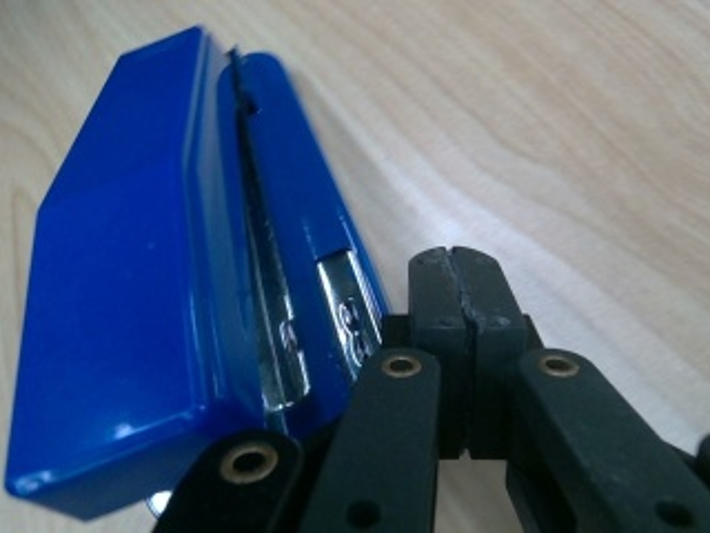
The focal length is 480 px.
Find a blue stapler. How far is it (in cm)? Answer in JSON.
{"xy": [207, 305], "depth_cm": 7.9}
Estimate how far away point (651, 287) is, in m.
0.109
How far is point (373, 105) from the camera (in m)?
0.148
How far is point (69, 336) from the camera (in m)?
0.080
